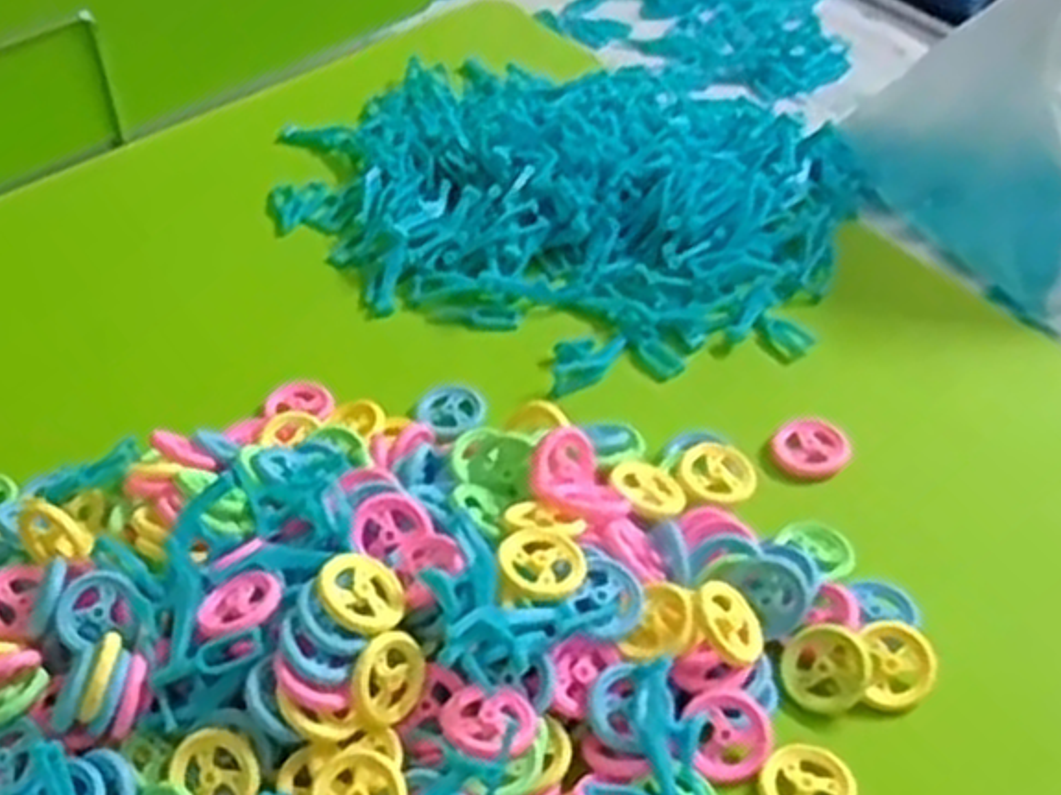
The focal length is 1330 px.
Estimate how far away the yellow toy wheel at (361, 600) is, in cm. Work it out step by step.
Edge pixels: (317, 594), (405, 594)
Real size: about 2.9 cm
Apparent size = 405 - 317 = 88 px
Depth = focal length * real size / apparent size = 1330 * 2.9 / 88 = 43.8 cm
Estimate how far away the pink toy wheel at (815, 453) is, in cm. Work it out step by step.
Edge pixels: (767, 450), (853, 450)
Real size: about 3.4 cm
Apparent size = 853 - 767 = 86 px
Depth = focal length * real size / apparent size = 1330 * 3.4 / 86 = 52.6 cm
